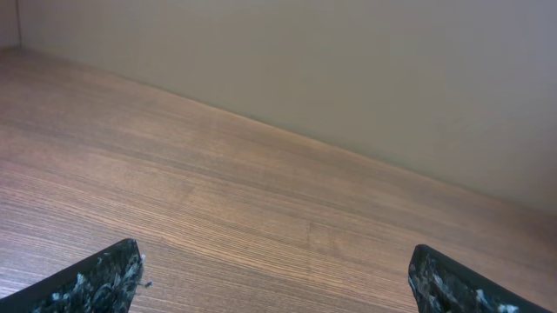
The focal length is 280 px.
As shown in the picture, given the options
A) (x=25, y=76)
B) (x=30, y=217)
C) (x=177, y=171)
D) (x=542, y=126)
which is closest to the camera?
(x=30, y=217)

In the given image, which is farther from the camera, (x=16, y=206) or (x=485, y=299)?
(x=16, y=206)

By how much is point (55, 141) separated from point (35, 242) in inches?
6.68

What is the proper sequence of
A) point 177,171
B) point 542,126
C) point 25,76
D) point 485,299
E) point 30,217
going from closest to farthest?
point 485,299 → point 30,217 → point 177,171 → point 25,76 → point 542,126

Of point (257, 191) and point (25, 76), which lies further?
point (25, 76)

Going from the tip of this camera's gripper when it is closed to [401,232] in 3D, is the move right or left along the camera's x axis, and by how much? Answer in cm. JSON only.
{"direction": "right", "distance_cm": 19.1}

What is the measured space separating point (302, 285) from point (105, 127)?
0.362m

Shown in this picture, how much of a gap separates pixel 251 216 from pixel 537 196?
724mm

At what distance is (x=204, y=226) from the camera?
1.052 feet

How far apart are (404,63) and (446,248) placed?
0.349 metres

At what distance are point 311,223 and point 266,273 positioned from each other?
11.4 centimetres

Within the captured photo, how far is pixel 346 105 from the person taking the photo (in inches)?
23.71

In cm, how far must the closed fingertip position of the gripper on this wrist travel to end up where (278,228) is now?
26.6

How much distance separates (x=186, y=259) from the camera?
0.278 metres

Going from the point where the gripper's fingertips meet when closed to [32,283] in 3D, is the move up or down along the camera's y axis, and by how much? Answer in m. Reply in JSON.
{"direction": "down", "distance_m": 0.064}

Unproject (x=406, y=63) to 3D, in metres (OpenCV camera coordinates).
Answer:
(0.253, -0.185, 0.554)

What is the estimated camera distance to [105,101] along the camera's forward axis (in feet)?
1.608

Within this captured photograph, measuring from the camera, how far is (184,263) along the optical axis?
0.272 meters

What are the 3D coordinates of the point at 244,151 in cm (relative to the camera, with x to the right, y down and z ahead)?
(-6.0, -1.0, 49.0)

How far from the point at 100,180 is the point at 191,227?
12.5 centimetres

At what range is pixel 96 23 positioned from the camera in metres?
0.557

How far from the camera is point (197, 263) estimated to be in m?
0.278

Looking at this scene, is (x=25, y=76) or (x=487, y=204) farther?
(x=487, y=204)

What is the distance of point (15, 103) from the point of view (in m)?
0.403

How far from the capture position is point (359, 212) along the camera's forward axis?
1.455ft

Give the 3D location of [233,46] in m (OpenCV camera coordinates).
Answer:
(-0.090, -0.222, 0.563)

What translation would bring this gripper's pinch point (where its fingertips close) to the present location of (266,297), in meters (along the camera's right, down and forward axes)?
(-0.011, 0.101, 0.175)
